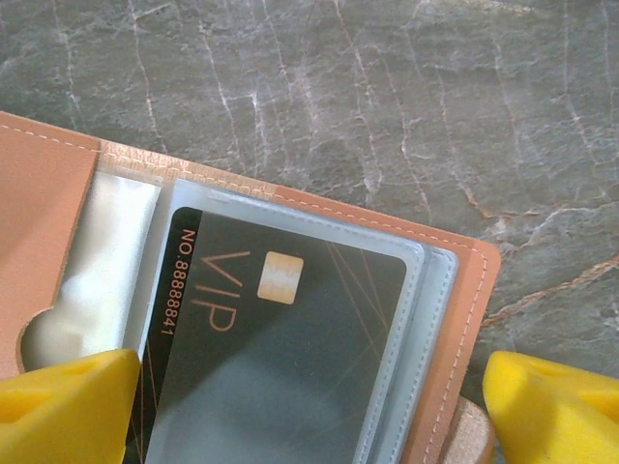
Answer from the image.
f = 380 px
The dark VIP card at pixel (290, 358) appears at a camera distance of 94 mm.
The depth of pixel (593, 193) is 96 mm.
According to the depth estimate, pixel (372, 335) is 97 mm from the camera.
